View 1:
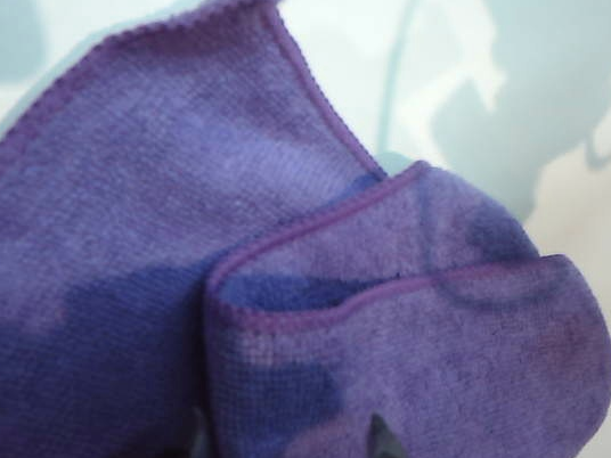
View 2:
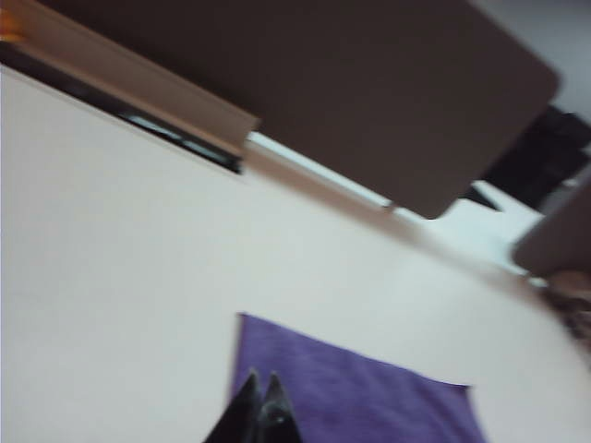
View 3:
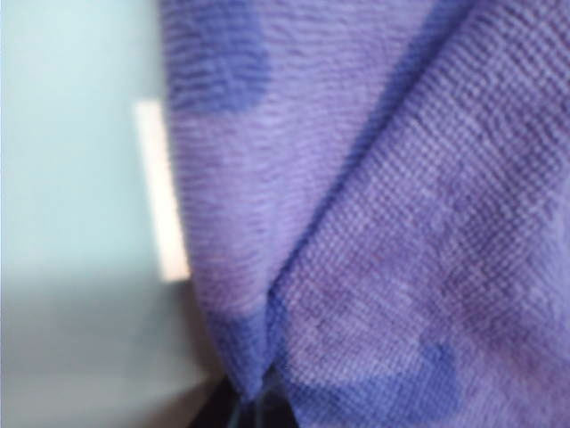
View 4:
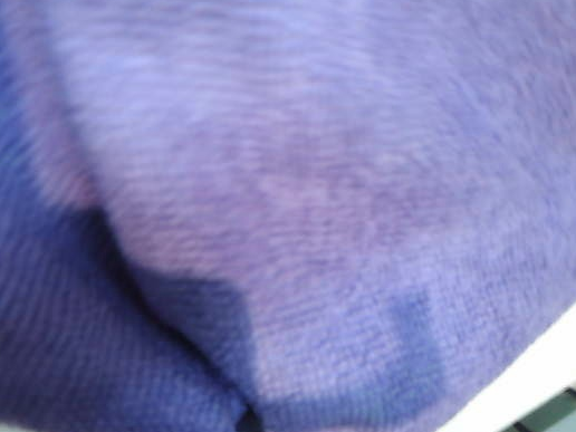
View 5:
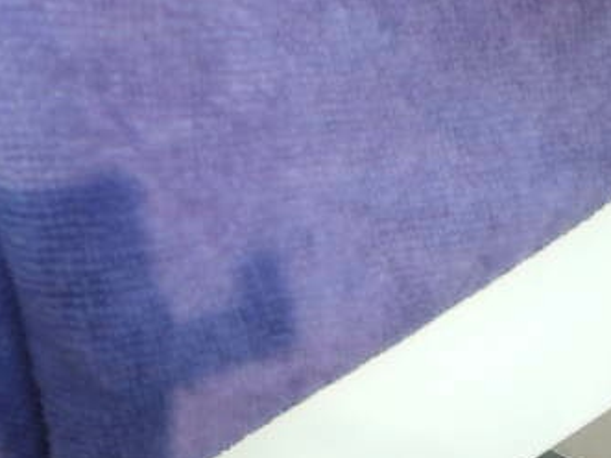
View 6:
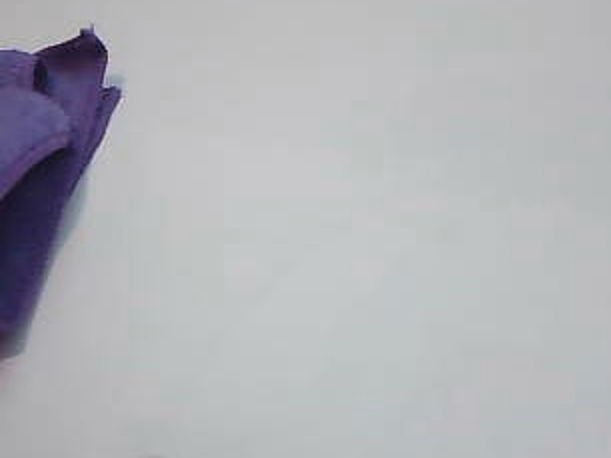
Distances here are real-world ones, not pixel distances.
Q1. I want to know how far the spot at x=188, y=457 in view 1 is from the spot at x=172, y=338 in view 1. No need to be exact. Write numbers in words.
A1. four centimetres

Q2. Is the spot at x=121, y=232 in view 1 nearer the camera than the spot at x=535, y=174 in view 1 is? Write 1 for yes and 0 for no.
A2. 1

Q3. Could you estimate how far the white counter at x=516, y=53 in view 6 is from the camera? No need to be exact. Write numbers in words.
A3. thirty-two centimetres

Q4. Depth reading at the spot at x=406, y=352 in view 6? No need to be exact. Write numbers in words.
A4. twenty-four centimetres

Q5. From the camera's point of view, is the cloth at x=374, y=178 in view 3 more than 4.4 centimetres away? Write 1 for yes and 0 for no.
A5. 1

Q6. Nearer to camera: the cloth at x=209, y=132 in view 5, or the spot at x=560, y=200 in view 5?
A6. the cloth at x=209, y=132 in view 5

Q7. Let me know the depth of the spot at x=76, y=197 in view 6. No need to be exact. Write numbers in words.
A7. thirty centimetres

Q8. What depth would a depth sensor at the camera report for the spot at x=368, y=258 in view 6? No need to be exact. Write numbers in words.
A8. twenty-six centimetres

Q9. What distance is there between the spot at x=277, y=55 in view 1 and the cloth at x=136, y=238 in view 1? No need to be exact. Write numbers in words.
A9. five centimetres

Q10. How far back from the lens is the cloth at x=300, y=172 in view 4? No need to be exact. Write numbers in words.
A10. eleven centimetres

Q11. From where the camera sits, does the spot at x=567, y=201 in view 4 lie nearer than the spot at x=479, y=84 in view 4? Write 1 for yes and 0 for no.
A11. 0

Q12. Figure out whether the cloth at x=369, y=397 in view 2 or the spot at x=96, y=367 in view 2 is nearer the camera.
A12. the spot at x=96, y=367 in view 2

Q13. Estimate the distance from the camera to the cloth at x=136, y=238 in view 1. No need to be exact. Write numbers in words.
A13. twelve centimetres

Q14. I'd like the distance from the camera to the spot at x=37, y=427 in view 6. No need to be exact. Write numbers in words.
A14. twenty-four centimetres

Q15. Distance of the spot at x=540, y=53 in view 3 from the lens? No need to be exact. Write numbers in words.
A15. eight centimetres

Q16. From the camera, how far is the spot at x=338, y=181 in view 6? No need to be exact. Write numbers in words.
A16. twenty-nine centimetres

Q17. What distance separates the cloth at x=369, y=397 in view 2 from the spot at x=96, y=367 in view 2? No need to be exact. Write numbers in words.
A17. twenty-four centimetres

